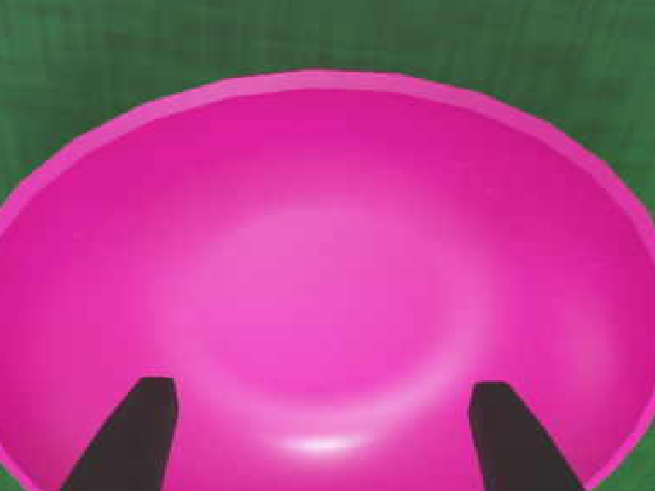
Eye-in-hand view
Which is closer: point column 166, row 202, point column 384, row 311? Point column 166, row 202
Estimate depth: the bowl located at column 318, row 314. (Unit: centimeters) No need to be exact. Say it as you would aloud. Nineteen centimetres
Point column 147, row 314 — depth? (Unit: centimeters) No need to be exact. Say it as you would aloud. Eighteen centimetres
